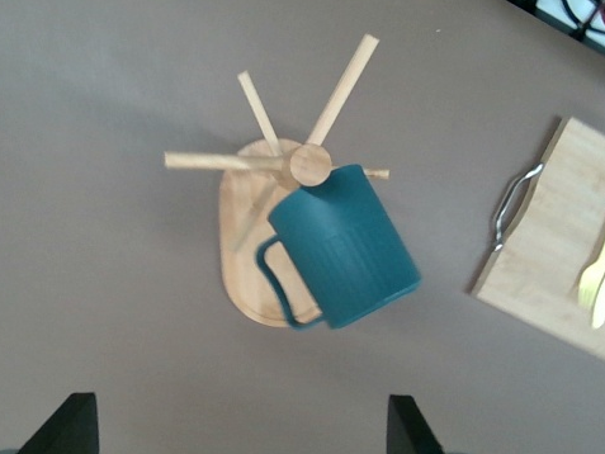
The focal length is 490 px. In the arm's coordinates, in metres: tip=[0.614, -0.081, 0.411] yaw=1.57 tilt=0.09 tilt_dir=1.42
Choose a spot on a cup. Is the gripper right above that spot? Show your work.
Cup: pixel (346, 250)
Going straight down, the gripper lands at: (232, 256)
Offset right in the image ~ 0.076 m
Offset up in the image ~ 0.035 m
Image right, in the arm's axes = (cos(yaw), sin(yaw)) = (cos(1.57), sin(1.57)) = (0.001, 1.000)
Image up, in the arm's axes = (-sin(yaw), cos(yaw)) = (-1.000, 0.001)
Move = offset right * image right + offset up * image up = 0.076 * (0.001, 1.000) + 0.035 * (-1.000, 0.001) = (-0.035, 0.076) m
Target = tip + move = (0.614, -0.081) + (-0.035, 0.076) = (0.579, -0.005) m
Length of the move = sqrt((-0.035)**2 + 0.076**2) = 0.084 m
Lined up (within 0.02 m)? 0.084 >= 0.02, so no
